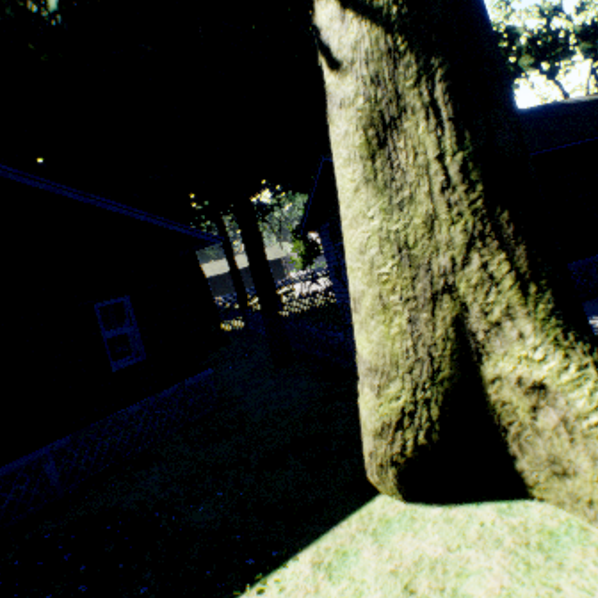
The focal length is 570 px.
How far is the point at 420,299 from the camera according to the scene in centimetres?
678

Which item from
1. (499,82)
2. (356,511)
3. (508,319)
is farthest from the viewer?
(356,511)

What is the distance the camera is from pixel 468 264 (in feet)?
21.0

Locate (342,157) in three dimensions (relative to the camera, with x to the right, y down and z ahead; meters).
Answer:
(0.60, -1.89, 7.43)

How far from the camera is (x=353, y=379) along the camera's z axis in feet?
47.9

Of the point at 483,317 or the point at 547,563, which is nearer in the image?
the point at 547,563

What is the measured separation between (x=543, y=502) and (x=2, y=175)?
10.9 metres

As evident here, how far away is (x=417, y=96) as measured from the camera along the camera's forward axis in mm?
6601

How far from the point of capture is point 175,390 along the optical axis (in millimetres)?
14801

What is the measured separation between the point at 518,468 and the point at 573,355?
1562 millimetres

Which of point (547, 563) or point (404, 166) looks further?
point (404, 166)

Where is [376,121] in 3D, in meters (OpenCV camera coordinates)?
(0.99, -2.24, 6.97)

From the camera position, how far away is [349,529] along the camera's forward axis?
7.01m

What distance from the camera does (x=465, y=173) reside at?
6.35 metres

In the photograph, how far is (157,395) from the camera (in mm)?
14072

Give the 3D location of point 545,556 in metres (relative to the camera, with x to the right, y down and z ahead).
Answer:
(2.33, 2.40, 5.37)

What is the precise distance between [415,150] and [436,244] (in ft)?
3.85

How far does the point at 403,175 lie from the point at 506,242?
153 centimetres

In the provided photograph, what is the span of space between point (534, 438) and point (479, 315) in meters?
1.42

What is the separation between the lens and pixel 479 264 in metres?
6.31

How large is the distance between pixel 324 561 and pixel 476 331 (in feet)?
10.0

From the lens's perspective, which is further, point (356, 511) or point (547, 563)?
point (356, 511)

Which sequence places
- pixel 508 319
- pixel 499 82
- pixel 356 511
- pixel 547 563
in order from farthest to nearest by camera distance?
pixel 356 511 → pixel 499 82 → pixel 508 319 → pixel 547 563
